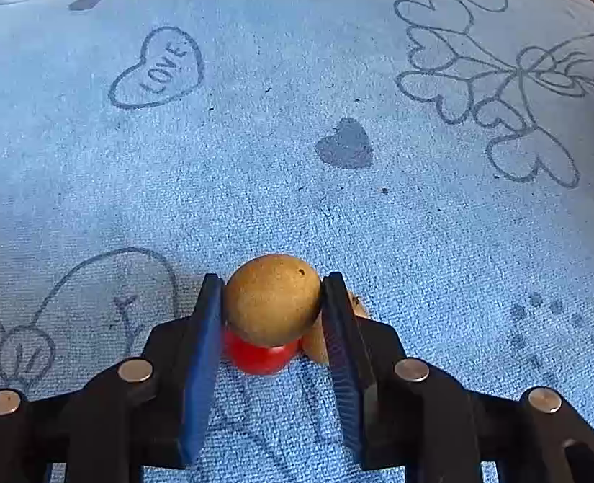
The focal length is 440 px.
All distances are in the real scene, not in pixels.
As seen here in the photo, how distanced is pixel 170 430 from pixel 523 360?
150 mm

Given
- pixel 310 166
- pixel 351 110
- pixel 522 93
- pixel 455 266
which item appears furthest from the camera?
pixel 522 93

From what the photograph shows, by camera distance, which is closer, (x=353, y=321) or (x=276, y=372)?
(x=353, y=321)

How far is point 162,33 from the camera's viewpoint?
0.890ft

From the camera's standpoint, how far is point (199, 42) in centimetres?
26.9

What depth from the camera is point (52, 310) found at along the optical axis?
0.16m

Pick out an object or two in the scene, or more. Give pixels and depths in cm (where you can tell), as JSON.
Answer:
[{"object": "blue tablecloth", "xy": [206, 145], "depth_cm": 21.9}, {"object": "red fruit", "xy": [260, 352]}, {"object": "brown kiwi", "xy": [272, 300], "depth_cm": 11.5}]

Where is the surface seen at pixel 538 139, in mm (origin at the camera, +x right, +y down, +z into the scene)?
(151, -57, 240)

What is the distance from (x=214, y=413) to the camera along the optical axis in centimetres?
14.6

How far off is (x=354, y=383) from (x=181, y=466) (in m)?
0.04

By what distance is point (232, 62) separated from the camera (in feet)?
0.85

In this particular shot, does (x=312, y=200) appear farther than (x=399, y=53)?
No

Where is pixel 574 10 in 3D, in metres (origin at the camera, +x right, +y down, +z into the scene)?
(0.301, -0.228, 0.354)

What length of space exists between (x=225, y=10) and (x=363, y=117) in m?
0.15

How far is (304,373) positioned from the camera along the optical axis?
0.523ft

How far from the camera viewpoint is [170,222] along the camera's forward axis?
193 mm

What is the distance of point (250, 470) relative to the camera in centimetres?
13.6

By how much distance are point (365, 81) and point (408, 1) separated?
0.13 meters
